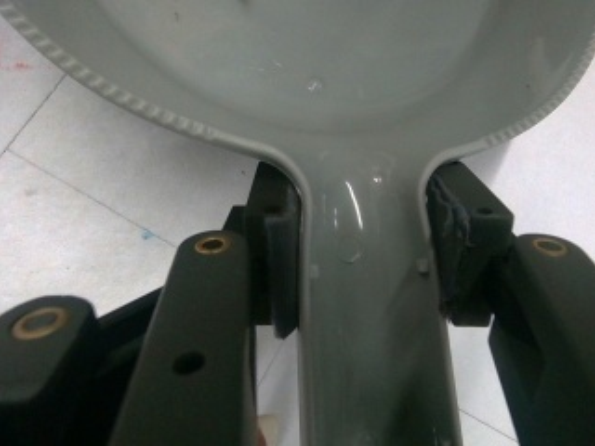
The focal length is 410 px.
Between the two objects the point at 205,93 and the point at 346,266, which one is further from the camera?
the point at 205,93

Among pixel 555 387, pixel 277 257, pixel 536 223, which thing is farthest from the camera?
pixel 536 223

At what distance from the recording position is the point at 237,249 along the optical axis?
7.7cm

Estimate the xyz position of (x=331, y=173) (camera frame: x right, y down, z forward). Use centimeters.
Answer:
(0.8, -1.2, 9.5)

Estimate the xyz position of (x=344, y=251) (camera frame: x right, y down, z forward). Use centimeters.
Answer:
(1.1, 0.6, 8.8)

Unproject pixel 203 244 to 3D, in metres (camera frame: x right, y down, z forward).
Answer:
(-0.018, 0.004, 0.080)

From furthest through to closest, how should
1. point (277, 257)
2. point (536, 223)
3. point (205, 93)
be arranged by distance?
point (536, 223)
point (205, 93)
point (277, 257)

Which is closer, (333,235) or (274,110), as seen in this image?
(333,235)

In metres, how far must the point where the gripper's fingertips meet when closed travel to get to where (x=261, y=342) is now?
0.049

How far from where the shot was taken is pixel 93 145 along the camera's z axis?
0.394 feet

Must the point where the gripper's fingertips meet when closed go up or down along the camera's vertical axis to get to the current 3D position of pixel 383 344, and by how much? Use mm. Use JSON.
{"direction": "down", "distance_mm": 29}

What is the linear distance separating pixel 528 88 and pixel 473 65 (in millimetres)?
23

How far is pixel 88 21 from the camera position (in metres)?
0.100

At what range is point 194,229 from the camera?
12.2 centimetres

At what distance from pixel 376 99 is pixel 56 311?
99mm

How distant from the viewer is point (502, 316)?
0.077m

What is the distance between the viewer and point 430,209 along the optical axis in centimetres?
9.1

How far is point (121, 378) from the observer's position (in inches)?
2.68

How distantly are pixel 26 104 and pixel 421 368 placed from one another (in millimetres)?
124

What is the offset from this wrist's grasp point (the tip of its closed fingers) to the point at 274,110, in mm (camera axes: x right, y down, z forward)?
(-20, -27, 9)

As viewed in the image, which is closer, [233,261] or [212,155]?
[233,261]

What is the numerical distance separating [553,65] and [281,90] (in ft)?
0.244

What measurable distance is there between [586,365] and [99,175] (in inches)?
4.79

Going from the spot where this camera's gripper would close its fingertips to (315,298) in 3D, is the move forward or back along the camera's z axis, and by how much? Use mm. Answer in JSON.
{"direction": "back", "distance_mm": 21}

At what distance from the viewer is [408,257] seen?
0.087 m

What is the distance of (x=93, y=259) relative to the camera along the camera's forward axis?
0.384 feet

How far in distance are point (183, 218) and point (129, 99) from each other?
4.4 centimetres
